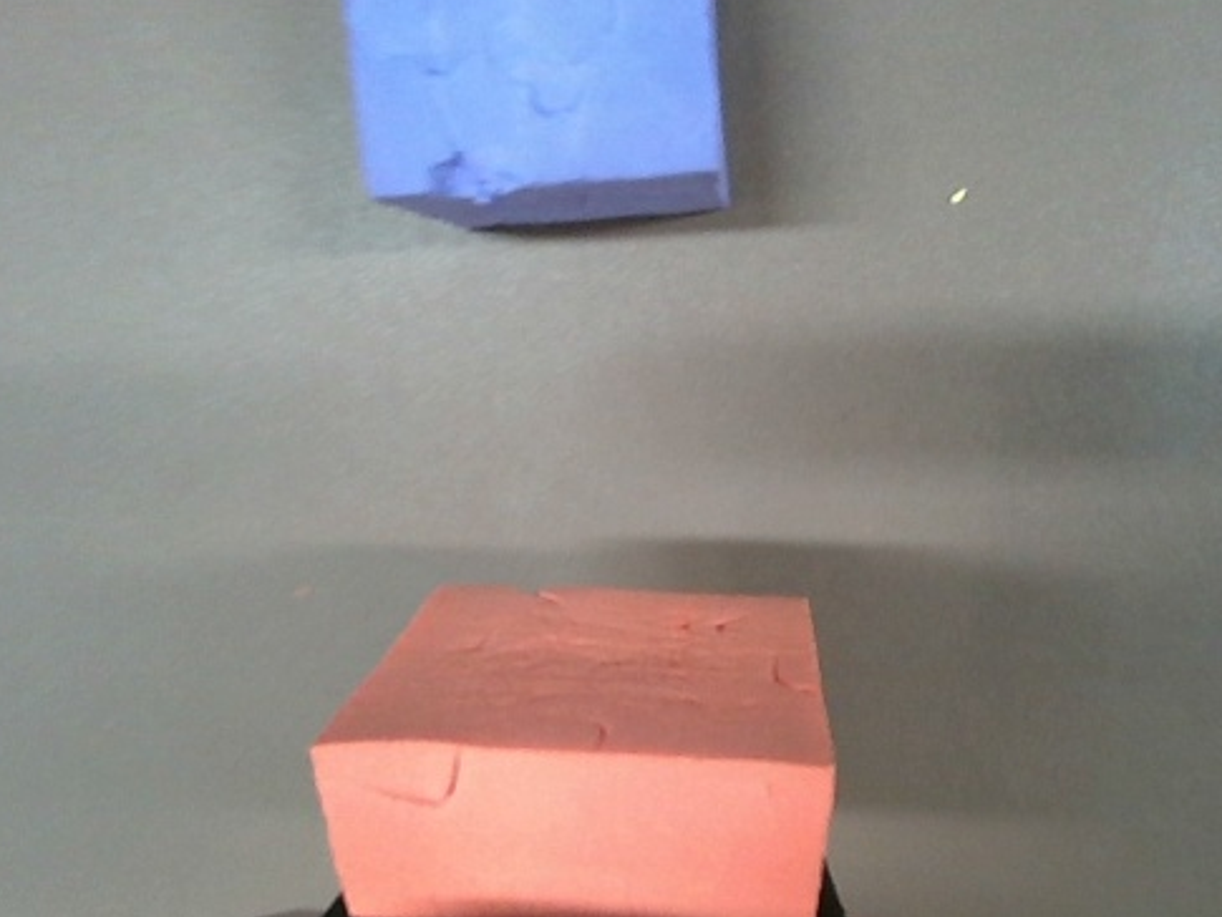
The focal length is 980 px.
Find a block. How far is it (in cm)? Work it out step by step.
Position in the image: (532, 59)
Opposite edges: (353, 78), (713, 52)
Size in the image = √((713 - 353)² + (78 - 52)²) = 361 px
True size ≈ 5.9 cm
Depth = focal length · true size / size in the image = 980 · 5.9 / 361 = 16.0 cm
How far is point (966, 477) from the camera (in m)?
0.226
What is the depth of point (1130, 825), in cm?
24.0
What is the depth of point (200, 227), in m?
0.228
